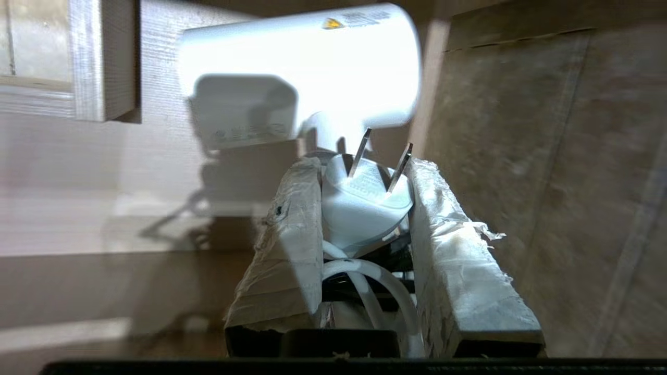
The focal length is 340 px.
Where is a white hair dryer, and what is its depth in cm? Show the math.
Location: (285, 76)
Edge pixels: (190, 100), (420, 70)
Apparent size = sqrt((420 - 190)^2 + (100 - 70)^2) = 232 px
True size ≈ 11.4 cm
Depth = focal length * true size / apparent size = 340 * 11.4 / 232 = 16.7 cm
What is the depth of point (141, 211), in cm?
37.0
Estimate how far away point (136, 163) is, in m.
0.355
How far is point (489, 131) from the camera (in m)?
0.385
